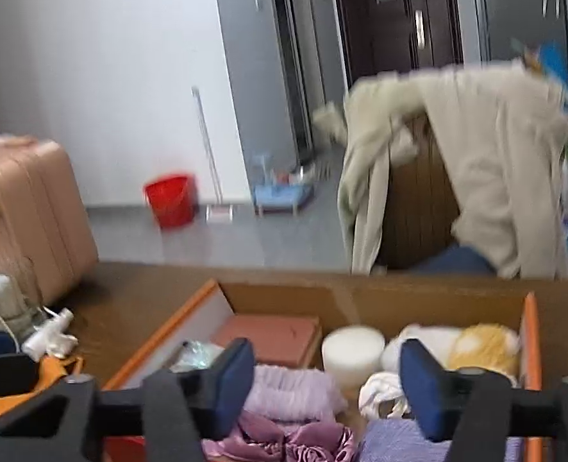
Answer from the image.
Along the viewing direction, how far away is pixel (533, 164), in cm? 89.1
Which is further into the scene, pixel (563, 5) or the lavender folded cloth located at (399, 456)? pixel (563, 5)
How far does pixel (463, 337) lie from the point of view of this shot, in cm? 37.3
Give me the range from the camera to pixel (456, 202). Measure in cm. 101.8
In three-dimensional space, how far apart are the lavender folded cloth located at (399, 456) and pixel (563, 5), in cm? 284.1
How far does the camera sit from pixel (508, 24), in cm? 240.7
